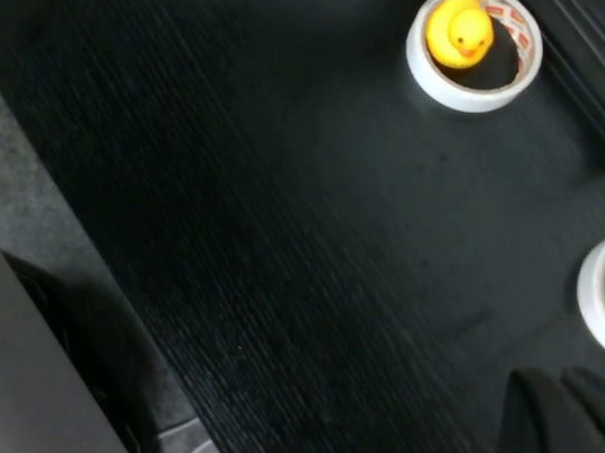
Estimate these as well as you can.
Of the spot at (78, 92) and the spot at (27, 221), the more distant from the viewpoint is the spot at (27, 221).
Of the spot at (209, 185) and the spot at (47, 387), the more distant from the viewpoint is the spot at (47, 387).
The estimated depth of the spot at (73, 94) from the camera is 0.448 m.
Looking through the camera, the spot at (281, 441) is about 0.413 m away.
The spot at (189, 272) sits 0.430 m from the camera.
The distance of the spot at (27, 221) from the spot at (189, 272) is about 0.885 m.
